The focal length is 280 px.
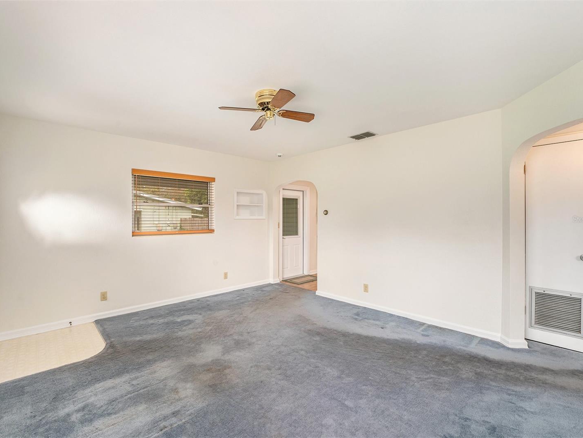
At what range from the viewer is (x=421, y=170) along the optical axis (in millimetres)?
3796

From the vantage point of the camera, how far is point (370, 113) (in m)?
3.24

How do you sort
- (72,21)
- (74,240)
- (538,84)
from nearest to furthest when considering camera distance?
(72,21) → (538,84) → (74,240)

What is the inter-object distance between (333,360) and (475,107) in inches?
120

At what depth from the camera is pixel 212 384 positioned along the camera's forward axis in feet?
7.45

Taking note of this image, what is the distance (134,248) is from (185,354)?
2.02 m

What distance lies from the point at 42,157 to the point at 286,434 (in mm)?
3982

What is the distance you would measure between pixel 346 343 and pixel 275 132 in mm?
2771

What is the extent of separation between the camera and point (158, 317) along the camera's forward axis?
378cm

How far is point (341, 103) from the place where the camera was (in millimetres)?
2921

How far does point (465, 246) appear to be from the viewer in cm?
343

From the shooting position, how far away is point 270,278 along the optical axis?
234 inches

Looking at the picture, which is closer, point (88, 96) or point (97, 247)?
point (88, 96)

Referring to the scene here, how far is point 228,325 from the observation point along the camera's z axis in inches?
140

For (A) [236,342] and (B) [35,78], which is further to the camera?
(A) [236,342]

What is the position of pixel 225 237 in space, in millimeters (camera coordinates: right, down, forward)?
(-1244, 340, 5162)

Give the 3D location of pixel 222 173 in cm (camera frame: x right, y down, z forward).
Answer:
(-128, -84, 513)

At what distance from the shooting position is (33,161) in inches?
128

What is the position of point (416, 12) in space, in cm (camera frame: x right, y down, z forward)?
(72, -120, 166)

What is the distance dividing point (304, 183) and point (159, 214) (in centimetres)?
340

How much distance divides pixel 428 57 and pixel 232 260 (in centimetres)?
429

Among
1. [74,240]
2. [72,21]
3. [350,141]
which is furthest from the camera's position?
[350,141]
